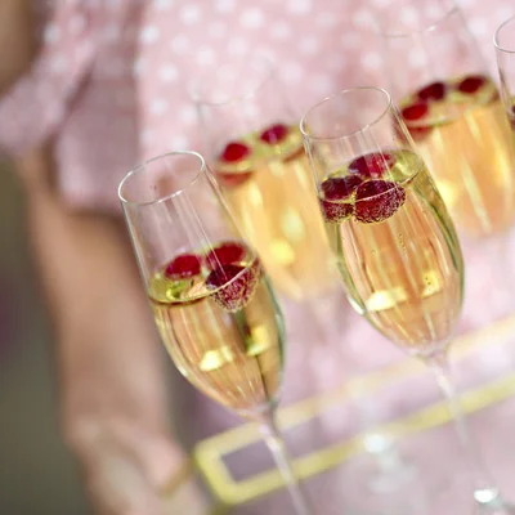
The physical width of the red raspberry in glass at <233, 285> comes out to 19 mm.
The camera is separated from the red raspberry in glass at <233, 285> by 686 mm.
